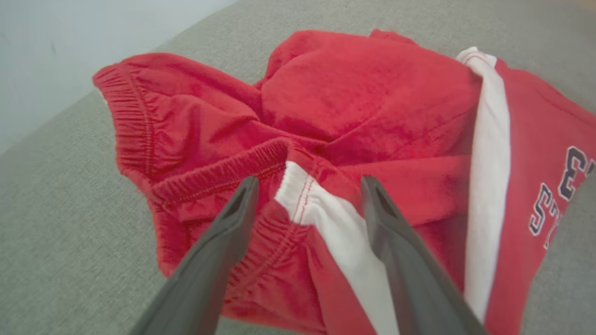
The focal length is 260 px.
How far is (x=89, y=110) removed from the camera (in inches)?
9.56

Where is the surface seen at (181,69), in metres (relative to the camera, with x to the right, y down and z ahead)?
(-0.072, -0.060, 0.155)

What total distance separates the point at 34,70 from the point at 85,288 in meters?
0.324

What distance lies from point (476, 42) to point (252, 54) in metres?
0.233

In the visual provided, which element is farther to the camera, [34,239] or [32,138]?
[32,138]

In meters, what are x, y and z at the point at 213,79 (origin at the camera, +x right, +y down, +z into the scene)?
(-0.053, -0.055, 0.159)

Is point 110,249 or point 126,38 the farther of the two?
point 126,38

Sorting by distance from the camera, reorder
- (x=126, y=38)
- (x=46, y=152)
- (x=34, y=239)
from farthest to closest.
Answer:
(x=126, y=38) > (x=46, y=152) > (x=34, y=239)

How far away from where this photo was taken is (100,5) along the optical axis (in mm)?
320

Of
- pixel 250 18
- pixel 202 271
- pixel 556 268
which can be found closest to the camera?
pixel 202 271

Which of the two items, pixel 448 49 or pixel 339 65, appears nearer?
pixel 339 65

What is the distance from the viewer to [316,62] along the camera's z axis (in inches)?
6.19

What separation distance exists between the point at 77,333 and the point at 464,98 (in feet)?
0.797

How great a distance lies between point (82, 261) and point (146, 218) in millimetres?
42

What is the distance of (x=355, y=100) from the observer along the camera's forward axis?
0.146 m

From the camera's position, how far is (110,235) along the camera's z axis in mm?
159

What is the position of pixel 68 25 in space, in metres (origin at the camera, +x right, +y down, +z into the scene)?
(-0.289, -0.179, 0.307)

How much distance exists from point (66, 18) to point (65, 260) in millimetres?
321

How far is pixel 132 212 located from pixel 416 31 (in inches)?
12.22

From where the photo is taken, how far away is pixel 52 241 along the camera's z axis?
6.33 inches

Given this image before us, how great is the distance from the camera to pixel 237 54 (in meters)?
0.266

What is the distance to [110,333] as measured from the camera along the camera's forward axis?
0.128m

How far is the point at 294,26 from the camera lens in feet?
0.961
